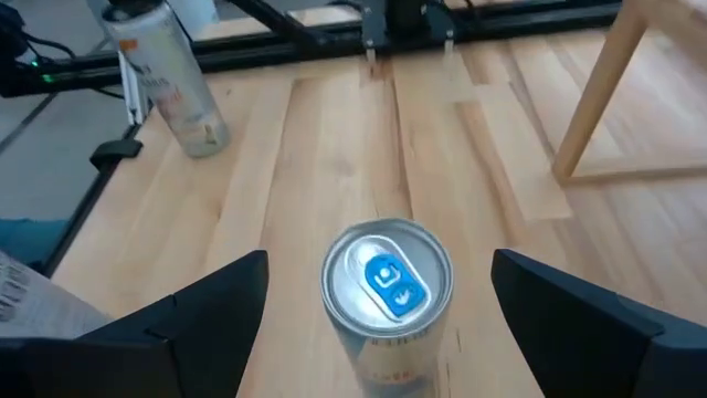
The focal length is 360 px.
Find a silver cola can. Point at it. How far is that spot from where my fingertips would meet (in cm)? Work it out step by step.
Where the fingertips would meet: pixel (385, 262), depth ≈ 10.9 cm
Silver cola can: pixel (387, 270), depth ≈ 14.0 cm
Ahead = object depth - fingertip depth = 14.0 - 10.9 = 3.1 cm
Right of the fingertips ≈ 0.4 cm
Down from the fingertips ≈ 0.8 cm
Straight-line distance = √(ahead² + right² + down²) = √(3.1² + 0.4² + 0.8²) = 3.2 cm
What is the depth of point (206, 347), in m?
0.070
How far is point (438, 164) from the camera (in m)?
0.358
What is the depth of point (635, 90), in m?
0.394
